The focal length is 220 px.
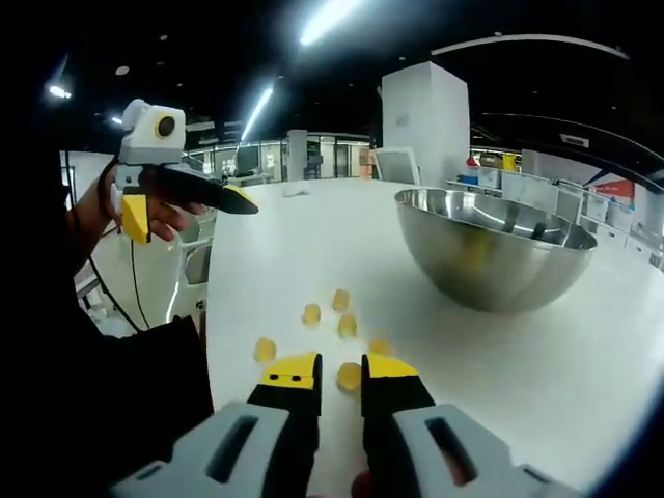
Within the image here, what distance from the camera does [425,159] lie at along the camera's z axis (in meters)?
2.689

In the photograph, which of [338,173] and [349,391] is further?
[338,173]

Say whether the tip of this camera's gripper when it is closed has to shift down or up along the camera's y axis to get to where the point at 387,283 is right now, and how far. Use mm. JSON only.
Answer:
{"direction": "up", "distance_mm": 22}

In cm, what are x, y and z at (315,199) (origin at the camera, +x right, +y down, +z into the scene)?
(-8.8, -16.9, 71.7)

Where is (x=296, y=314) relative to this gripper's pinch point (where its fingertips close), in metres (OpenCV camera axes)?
(-0.048, -0.004, 0.040)

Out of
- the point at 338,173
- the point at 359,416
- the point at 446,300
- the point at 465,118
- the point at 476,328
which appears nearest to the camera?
the point at 359,416

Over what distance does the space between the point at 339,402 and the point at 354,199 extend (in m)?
0.666

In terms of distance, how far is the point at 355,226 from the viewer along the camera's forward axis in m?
0.403

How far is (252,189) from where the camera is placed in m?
1.212

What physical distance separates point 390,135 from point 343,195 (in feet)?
9.648

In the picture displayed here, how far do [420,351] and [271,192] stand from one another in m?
1.027

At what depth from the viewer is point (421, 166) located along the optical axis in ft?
9.107

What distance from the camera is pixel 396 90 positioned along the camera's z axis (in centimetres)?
270.3

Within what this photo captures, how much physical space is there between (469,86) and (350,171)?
4195 millimetres

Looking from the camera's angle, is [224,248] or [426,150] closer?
[224,248]

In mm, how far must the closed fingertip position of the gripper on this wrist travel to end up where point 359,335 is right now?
19

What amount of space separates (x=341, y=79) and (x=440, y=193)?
430.3 centimetres

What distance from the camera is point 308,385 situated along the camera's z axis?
68mm

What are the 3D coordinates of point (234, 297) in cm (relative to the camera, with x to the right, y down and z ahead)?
(-10.2, 4.5, 18.7)

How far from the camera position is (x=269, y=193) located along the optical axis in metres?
0.943

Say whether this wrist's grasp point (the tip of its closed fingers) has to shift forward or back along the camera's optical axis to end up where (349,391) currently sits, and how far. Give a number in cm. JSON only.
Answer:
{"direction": "back", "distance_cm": 2.5}

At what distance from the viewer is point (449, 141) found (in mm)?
2611

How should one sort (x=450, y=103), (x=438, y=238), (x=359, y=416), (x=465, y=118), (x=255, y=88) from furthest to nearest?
(x=255, y=88)
(x=465, y=118)
(x=450, y=103)
(x=438, y=238)
(x=359, y=416)

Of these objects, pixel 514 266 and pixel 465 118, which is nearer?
pixel 514 266

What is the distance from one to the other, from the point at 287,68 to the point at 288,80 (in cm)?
43.6

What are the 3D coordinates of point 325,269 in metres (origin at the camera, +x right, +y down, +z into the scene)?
(-0.019, 0.021, 0.243)

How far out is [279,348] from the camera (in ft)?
0.436
